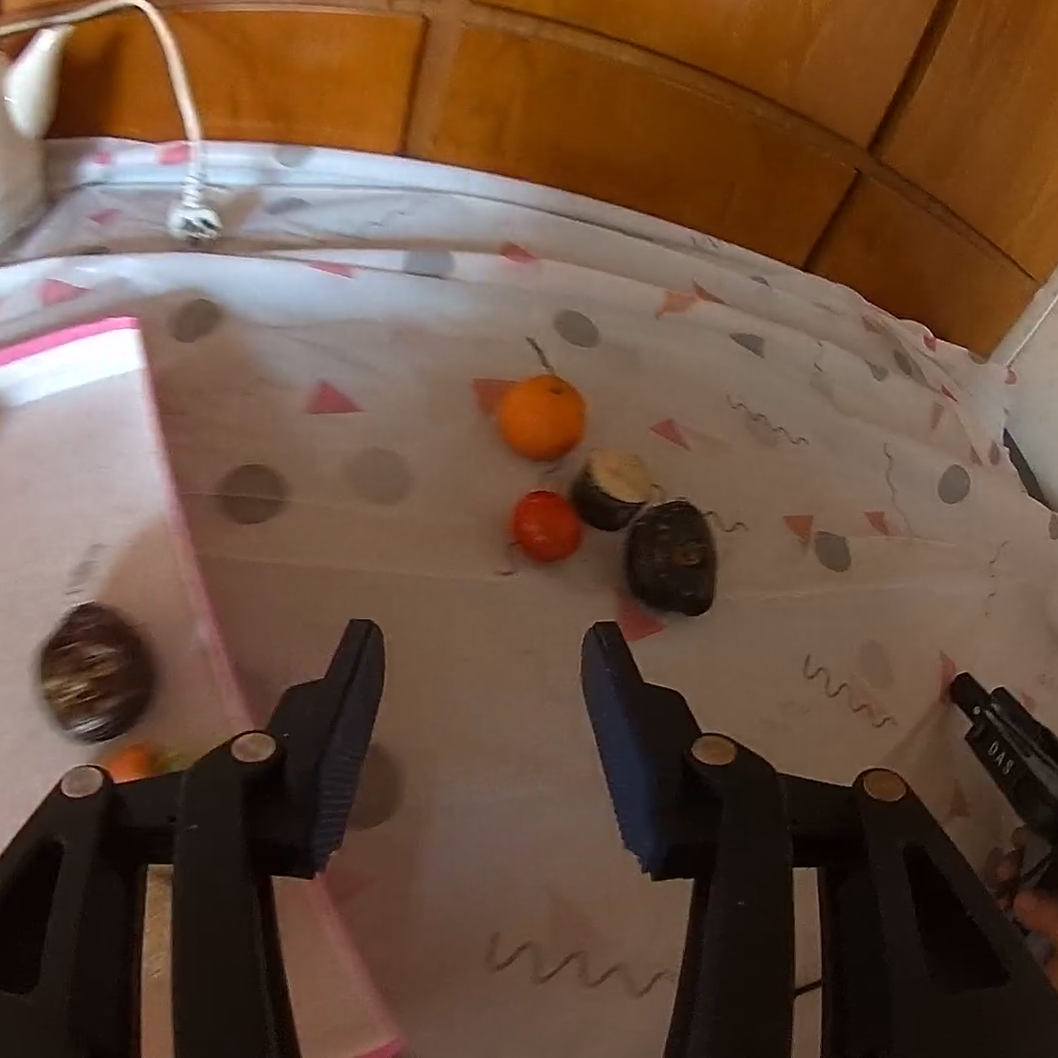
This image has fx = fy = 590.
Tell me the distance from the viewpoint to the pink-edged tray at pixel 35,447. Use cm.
20 cm.
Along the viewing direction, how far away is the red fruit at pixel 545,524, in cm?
23 cm.
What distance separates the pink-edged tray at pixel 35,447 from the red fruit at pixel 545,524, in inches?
9 in.
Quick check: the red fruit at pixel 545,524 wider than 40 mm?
Nope.
